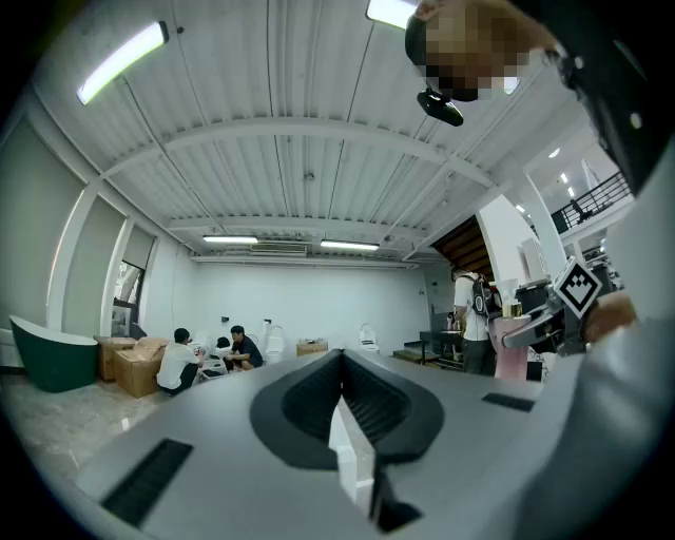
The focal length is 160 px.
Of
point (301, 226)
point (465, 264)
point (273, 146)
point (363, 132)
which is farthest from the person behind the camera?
point (465, 264)

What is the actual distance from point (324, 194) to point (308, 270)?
220.7 cm

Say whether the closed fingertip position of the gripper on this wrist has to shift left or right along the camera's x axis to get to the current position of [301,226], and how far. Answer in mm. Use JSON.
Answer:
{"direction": "left", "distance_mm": 637}

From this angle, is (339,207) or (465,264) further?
(465,264)

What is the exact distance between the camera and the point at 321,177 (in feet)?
6.077

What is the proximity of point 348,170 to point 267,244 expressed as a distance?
2.305m

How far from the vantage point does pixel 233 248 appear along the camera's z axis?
3.471 m

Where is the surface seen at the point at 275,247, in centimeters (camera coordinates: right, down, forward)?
(-134.4, -54.5, 327.6)

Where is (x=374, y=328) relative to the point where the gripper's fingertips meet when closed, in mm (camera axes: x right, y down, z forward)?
(932, 1383, 3782)

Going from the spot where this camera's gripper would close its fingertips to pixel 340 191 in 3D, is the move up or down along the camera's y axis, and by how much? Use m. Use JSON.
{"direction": "up", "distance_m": 1.202}

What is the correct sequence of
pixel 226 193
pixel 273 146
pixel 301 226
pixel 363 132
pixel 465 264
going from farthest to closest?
pixel 465 264 > pixel 301 226 > pixel 226 193 > pixel 273 146 > pixel 363 132

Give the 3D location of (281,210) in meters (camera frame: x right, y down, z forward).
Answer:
(-0.945, -1.031, 2.453)

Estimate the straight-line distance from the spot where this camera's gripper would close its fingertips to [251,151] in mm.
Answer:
2108

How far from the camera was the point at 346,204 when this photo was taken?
2.369 metres

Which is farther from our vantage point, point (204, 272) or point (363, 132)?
point (204, 272)

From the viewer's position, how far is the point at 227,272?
3.613 m

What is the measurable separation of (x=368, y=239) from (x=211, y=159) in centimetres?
312.2

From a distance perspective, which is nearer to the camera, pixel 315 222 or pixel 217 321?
pixel 315 222

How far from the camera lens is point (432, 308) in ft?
14.221

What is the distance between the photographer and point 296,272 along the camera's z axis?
12.925 feet

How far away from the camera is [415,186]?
6.420 ft

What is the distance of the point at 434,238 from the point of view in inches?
117.28

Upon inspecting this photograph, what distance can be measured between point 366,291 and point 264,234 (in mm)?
2826

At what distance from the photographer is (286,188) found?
1.984 m

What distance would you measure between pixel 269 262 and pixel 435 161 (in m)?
3.564

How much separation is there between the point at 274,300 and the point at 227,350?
1542 millimetres

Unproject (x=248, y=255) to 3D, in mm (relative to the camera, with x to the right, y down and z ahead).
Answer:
(-2111, -396, 3445)
